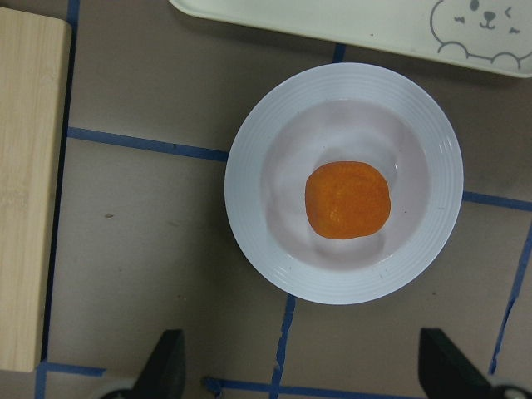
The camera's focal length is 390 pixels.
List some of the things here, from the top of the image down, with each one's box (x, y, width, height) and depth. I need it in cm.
- cream plastic tray: [170, 0, 362, 77]; 37.2 cm
- wooden board: [0, 8, 71, 364]; 33.4 cm
- white plate: [225, 63, 238, 241]; 35.6 cm

